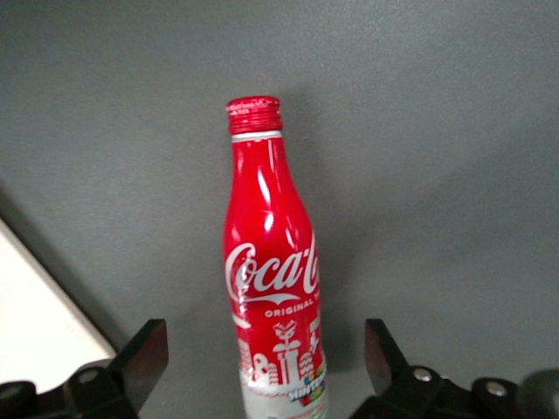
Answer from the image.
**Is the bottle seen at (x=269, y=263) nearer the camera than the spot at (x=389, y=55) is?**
yes

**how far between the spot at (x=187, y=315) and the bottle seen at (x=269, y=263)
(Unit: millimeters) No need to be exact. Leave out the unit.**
98

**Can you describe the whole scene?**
A red bottle with white Coca-Cola lettering and a red cap is seen against a plain grey surface. The two dark jaws of a gripper reach in from the bottom corners, one on each side of the bottle. A bright white area shows at the lower left.

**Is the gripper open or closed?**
The gripper is open.

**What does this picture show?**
A red Coca-Cola bottle on a plain grey surface, with a black gripper's jaws at the bottom of the view.

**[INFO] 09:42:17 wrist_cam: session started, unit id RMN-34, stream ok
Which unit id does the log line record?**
The unit id in the log line is RMN-34.

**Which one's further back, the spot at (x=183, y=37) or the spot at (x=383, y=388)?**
spot at (x=183, y=37)

